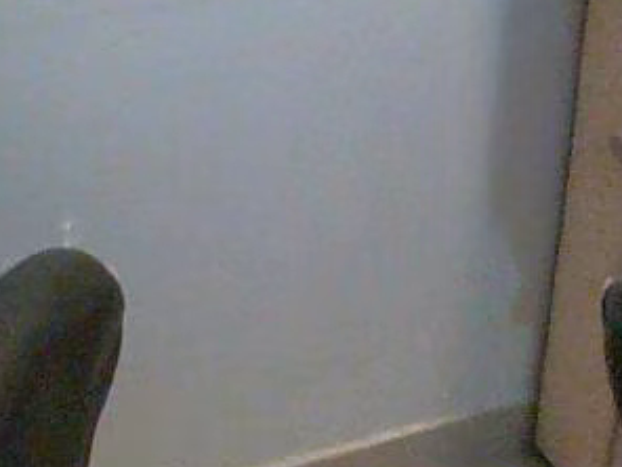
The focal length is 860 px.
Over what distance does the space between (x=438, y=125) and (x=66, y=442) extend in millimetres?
869

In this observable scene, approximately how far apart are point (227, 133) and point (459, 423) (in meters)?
0.518

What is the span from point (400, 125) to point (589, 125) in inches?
7.87

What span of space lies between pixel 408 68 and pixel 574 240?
280 millimetres

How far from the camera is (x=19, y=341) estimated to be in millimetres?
76

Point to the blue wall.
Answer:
(246,97)

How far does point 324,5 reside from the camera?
828 mm

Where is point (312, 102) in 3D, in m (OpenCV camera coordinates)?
(0.000, -0.131, 0.865)

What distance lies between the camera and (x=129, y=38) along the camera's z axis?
0.779 metres

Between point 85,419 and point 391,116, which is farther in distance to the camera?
point 391,116

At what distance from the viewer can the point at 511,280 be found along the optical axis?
1.050 m

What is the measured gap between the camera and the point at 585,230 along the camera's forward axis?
955 mm

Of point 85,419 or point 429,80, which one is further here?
point 429,80

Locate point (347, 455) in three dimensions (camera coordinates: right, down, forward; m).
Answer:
(0.045, 0.279, 1.086)

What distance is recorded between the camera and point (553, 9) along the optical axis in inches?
35.65

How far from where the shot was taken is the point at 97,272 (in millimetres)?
96

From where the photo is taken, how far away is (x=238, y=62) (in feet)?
2.703
